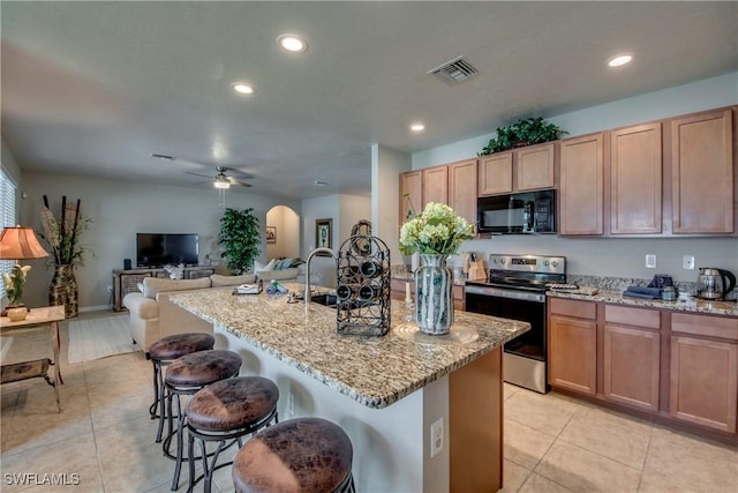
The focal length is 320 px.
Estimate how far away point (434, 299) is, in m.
1.466
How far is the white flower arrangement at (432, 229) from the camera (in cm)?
146.9
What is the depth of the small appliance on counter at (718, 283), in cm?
243.6
